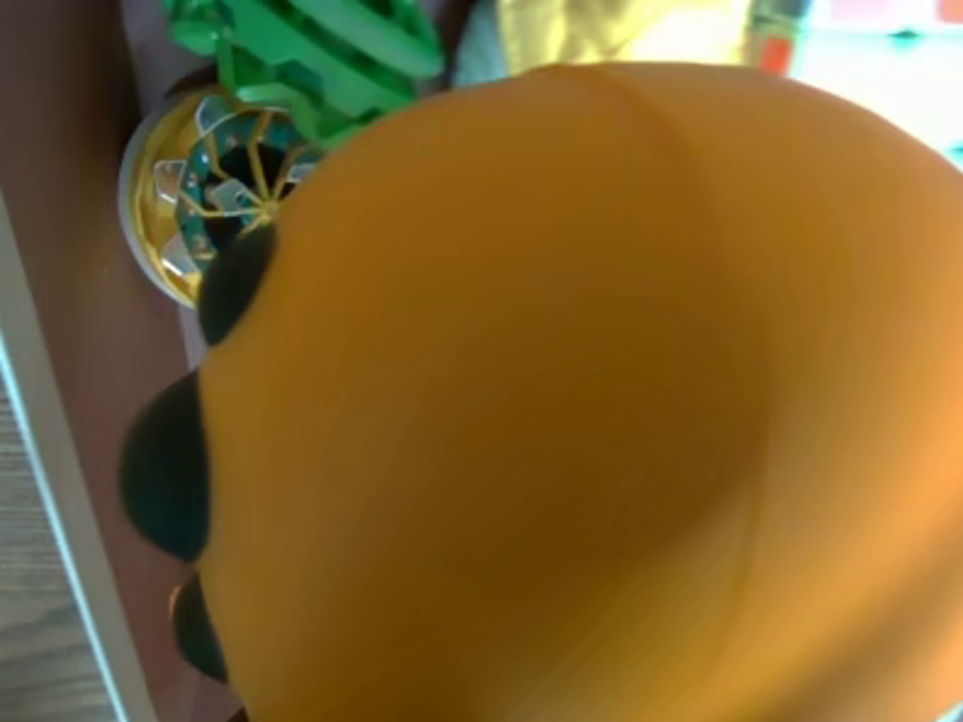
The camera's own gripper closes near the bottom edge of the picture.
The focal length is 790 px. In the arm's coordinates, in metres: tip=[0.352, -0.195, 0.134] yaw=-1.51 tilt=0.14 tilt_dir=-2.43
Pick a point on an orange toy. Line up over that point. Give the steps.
Orange toy: at (621, 392)
Where the gripper would land: (412, 283)
Offset right in the picture ≈ 0.012 m
Offset up in the picture ≈ 0.050 m (measured in the arm's xy plane; from this camera angle, the point appears below the landing spot)
Picture right, in the arm's axes = (cos(yaw), sin(yaw)) = (cos(-1.51), sin(-1.51)) = (0.061, -0.998)
Picture up, in the arm's axes = (-sin(yaw), cos(yaw)) = (0.998, 0.061)
Move = offset right * picture right + offset up * picture up = 0.012 * (0.061, -0.998) + 0.050 * (0.998, 0.061) = (0.051, -0.009) m
Goal = tip + move = (0.352, -0.195) + (0.051, -0.009) = (0.403, -0.204) m
Distance to move = sqrt(0.051^2 + (-0.009)^2) = 0.052 m
Lined up already (within 0.02 m)? 0.052 >= 0.02, so no
